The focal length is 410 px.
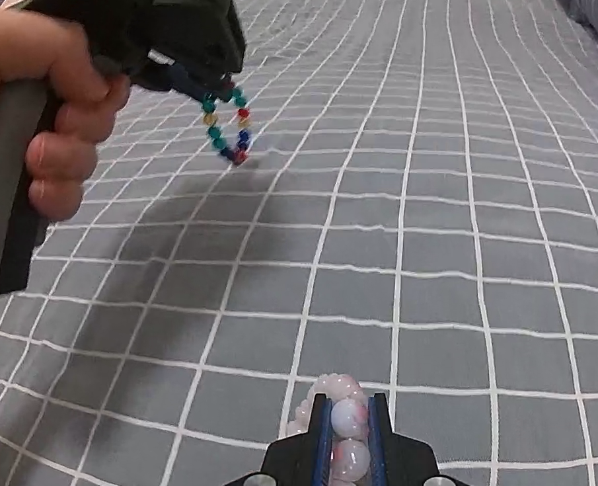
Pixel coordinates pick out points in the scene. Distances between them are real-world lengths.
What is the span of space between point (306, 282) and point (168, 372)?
93 mm

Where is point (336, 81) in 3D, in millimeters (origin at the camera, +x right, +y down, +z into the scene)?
(43, -215, 511)

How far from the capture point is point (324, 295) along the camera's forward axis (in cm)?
22.6

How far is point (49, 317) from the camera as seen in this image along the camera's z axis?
0.248 meters

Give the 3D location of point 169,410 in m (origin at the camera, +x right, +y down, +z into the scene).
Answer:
(-0.067, 0.080, 0.184)

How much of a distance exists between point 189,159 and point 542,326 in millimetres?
327

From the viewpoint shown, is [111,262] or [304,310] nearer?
[304,310]

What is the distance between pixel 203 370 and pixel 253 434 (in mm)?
46

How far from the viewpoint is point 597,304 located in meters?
0.193

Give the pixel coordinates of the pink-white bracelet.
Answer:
(347, 452)

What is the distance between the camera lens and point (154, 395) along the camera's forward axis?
19.1 cm

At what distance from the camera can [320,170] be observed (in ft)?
1.071

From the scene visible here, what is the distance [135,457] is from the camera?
164 mm

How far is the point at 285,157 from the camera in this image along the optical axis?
0.351m

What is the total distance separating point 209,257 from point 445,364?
0.525 ft

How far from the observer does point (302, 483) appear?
2.77 inches

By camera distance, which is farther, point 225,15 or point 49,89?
point 225,15

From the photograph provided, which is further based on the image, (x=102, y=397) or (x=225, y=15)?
(x=102, y=397)
